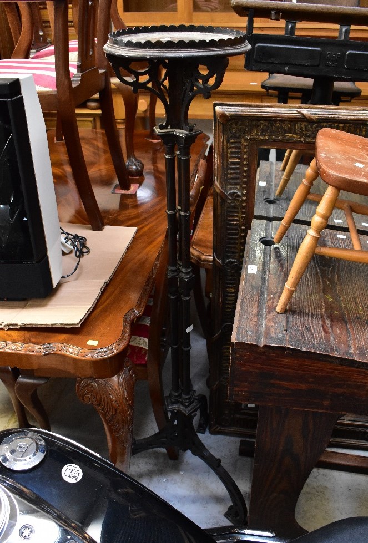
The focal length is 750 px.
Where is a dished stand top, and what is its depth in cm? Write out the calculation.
Location: (176, 42)
Opposite edges: (105, 45), (247, 42)
Apparent size = √((247 − 105)² + (45 − 42)²) = 142 px
Actual size ≈ 27.4 cm
Distance = focal length × actual size / apparent size = 750 × 27.4 / 142 = 144.7 cm
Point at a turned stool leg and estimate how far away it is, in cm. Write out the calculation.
Location: (308, 246)
Opposite edges: (278, 311), (334, 187)
Apparent size = √((334 − 278)² + (311 − 187)²) = 136 px
Actual size ≈ 26.6 cm
Distance = focal length × actual size / apparent size = 750 × 26.6 / 136 = 146.7 cm
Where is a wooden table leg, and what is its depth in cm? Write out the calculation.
Location: (285, 465)
Opposite edges: (267, 529), (300, 410)
Apparent size = √((300 − 267)² + (529 − 410)²) = 123 px
Actual size ≈ 27.6 cm
Distance = focal length × actual size / apparent size = 750 × 27.6 / 123 = 168.3 cm
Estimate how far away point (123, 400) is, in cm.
176.1
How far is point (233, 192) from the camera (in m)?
1.79
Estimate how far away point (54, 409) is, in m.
2.34
